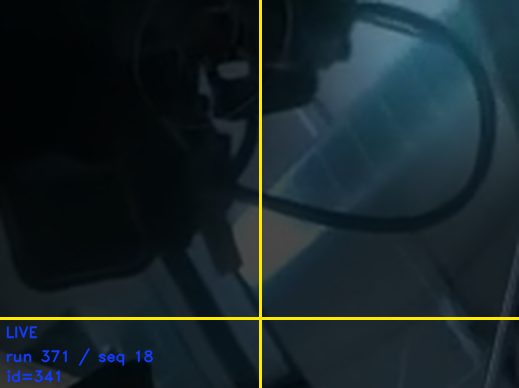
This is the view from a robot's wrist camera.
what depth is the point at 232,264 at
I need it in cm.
14.4
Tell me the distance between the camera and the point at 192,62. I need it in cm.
15.6
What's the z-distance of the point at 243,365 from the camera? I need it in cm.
13.7
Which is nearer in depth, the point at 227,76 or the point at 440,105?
point at 440,105
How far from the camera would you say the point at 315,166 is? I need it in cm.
14.1
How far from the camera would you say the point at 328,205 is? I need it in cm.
13.8
